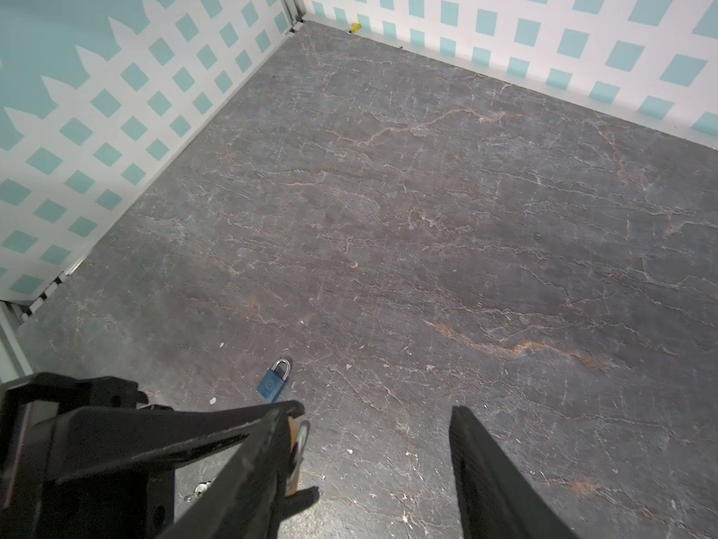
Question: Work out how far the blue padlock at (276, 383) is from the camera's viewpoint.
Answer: 34.4 centimeters

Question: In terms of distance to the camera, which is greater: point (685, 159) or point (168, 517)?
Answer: point (685, 159)

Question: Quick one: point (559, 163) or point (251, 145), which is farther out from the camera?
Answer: point (251, 145)

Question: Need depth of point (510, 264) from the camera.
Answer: 33.4 centimeters

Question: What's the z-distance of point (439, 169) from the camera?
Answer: 39.7 centimeters

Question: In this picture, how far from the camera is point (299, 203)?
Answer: 43.4 centimeters

